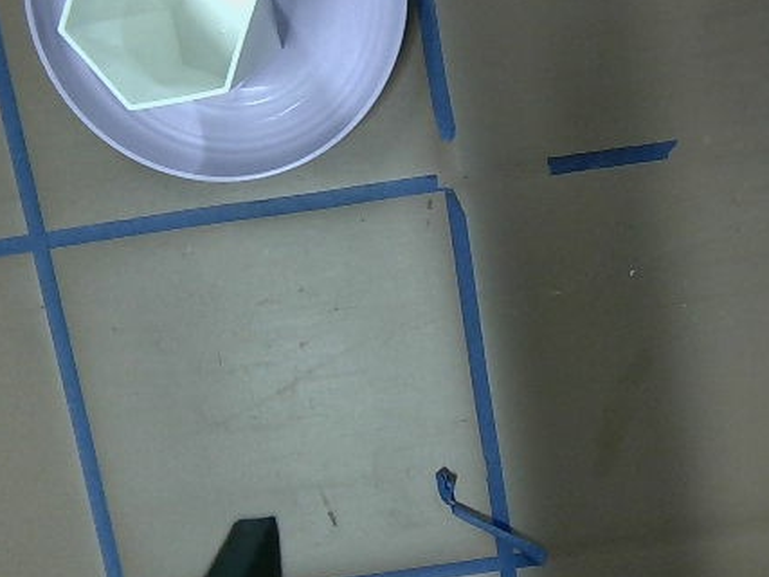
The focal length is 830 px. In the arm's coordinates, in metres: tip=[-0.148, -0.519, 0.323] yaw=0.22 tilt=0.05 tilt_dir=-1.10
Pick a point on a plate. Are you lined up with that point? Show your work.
Plate: at (326, 6)
Going straight down, the gripper lands at: (489, 236)
Error right in the image ≈ -0.089 m
Error up in the image ≈ 0.130 m
Image right, in the arm's axes = (cos(yaw), sin(yaw)) = (cos(0.22), sin(0.22)) = (0.976, 0.218)
Image up, in the arm's axes = (-sin(yaw), cos(yaw)) = (-0.218, 0.976)
Move = error right × image right + error up × image up = -0.089 × (0.976, 0.218) + 0.130 × (-0.218, 0.976) = (-0.115, 0.107) m
Goal = tip + move = (-0.148, -0.519) + (-0.115, 0.107) = (-0.263, -0.412) m
Length of the move = √((-0.115)² + 0.107²) = 0.157 m
Lined up (within 0.02 m)? 0.157 ≥ 0.02, so no
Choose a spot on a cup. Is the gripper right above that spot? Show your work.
Cup: at (157, 13)
Going straight down, the gripper lands at: (489, 236)
Error right in the image ≈ -0.175 m
Error up in the image ≈ 0.125 m
Image right, in the arm's axes = (cos(yaw), sin(yaw)) = (cos(0.22), sin(0.22)) = (0.976, 0.218)
Image up, in the arm's axes = (-sin(yaw), cos(yaw)) = (-0.218, 0.976)
Move = error right × image right + error up × image up = -0.175 × (0.976, 0.218) + 0.125 × (-0.218, 0.976) = (-0.198, 0.084) m
Goal = tip + move = (-0.148, -0.519) + (-0.198, 0.084) = (-0.346, -0.435) m
Length of the move = √((-0.198)² + 0.084²) = 0.215 m
Lined up (within 0.02 m)? 0.215 ≥ 0.02, so no
